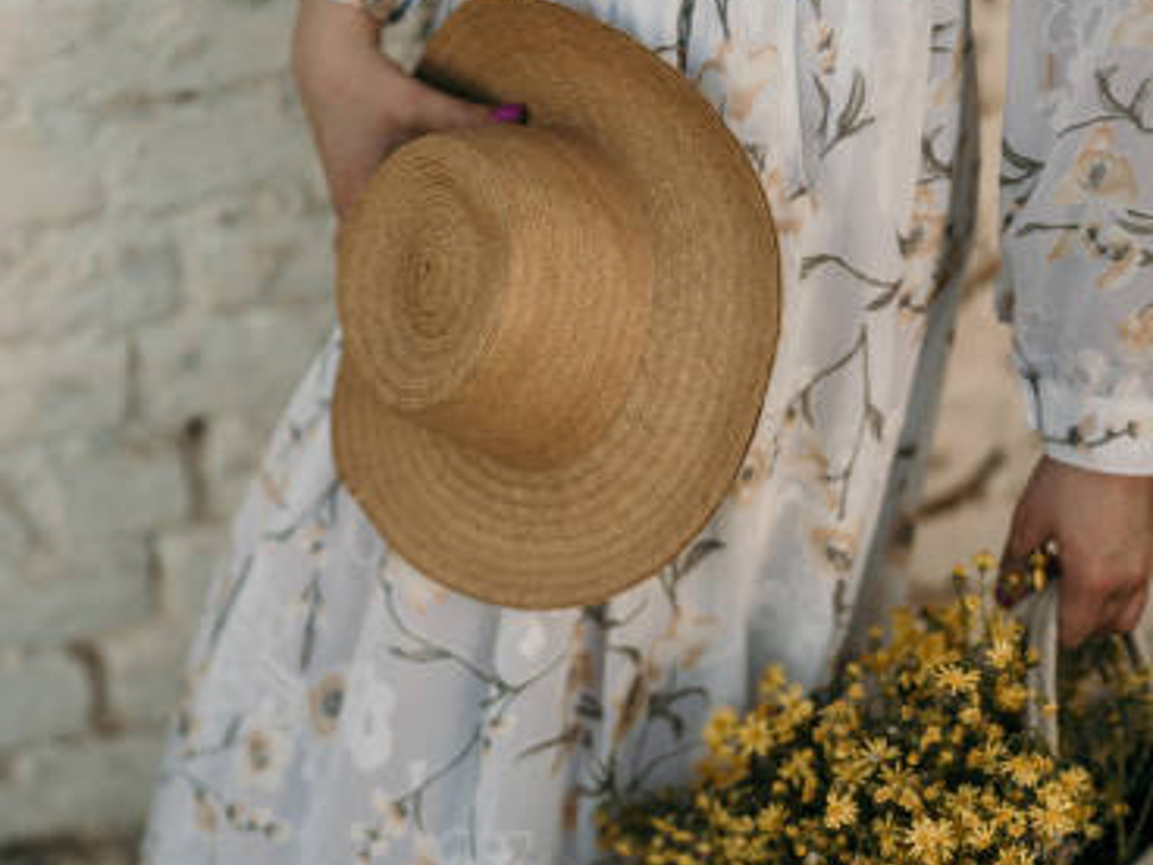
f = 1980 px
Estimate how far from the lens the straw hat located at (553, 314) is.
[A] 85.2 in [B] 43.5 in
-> [B] 43.5 in
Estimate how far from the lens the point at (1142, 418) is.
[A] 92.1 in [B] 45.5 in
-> [B] 45.5 in
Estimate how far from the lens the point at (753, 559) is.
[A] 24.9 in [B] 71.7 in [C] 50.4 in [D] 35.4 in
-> [C] 50.4 in
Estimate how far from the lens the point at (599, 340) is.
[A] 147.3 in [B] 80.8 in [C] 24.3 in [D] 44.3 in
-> [D] 44.3 in
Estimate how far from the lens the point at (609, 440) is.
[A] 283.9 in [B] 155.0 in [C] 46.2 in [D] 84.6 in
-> [C] 46.2 in
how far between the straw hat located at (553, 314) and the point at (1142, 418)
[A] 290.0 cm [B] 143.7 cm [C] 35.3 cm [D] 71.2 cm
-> [C] 35.3 cm
